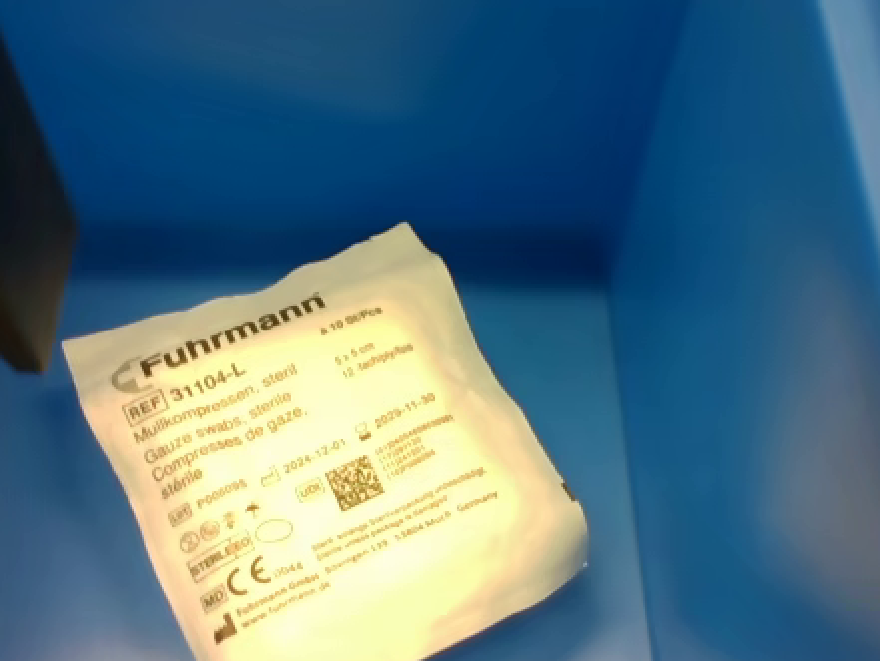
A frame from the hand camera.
Placing a thin print of this photo face up on a lightbox and looking down, which side would the blue bin near (x=657, y=104) appear on: left or right? right
Between saying the blue bin near (x=657, y=104) is on the photo's right and saying it is on the photo's left, which is accurate, the first or the second? the first
